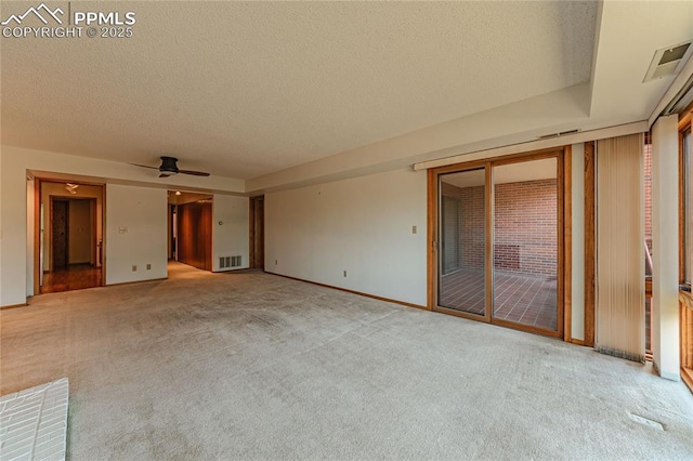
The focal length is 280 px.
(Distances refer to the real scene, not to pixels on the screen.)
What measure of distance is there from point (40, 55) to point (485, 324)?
503 centimetres

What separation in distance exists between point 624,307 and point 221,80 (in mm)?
4324

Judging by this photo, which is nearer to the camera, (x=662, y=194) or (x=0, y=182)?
(x=662, y=194)

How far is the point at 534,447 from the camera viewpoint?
61.0 inches

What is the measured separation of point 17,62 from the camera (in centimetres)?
212

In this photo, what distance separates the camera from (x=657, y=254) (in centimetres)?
238

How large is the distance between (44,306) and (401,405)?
570cm

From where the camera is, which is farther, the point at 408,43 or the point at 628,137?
the point at 628,137

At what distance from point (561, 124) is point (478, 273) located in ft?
8.37

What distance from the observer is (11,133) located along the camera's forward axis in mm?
3760

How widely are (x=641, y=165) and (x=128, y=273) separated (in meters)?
8.70

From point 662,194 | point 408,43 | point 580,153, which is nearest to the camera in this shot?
point 408,43

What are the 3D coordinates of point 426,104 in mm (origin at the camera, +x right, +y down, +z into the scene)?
(852, -1350, 2949)

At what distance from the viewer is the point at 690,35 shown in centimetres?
146

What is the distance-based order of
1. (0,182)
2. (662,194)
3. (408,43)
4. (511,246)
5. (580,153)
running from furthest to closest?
(511,246), (0,182), (580,153), (662,194), (408,43)

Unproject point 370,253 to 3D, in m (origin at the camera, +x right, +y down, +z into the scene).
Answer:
(0.45, 0.43, 5.05)

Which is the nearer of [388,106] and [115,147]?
[388,106]

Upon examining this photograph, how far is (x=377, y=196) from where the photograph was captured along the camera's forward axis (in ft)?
16.3

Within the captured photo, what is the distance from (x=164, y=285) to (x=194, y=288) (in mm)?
938

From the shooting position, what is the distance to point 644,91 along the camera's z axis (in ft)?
6.71

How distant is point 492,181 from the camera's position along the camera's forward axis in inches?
143

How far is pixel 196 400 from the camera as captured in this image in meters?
1.95

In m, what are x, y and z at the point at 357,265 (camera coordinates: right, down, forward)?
(0.22, 0.67, 5.27)
